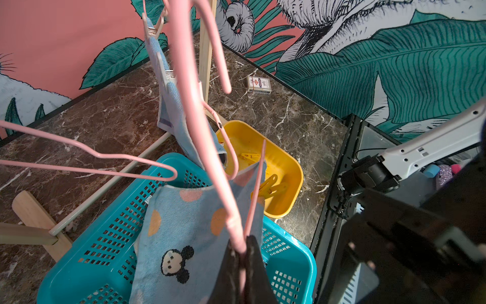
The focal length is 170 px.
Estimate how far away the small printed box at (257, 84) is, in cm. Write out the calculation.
True span ≈ 8.7 cm
Opposite edges: (247, 83), (270, 86)
Apparent span = √((270 - 247)² + (86 - 83)²) = 23 px
Depth = focal length × true span / apparent span = 170 × 8.7 / 23 = 64.3 cm
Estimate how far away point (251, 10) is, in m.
0.649
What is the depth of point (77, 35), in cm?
42.3
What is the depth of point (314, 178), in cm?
51.1
